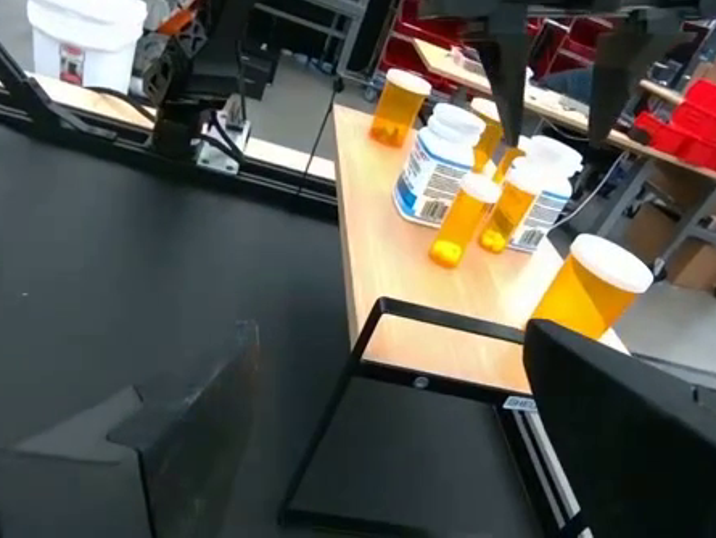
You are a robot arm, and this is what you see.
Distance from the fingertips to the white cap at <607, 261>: 229 mm.
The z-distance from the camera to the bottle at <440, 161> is 369 mm.
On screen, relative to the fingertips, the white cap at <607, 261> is higher.
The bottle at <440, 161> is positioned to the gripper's right.
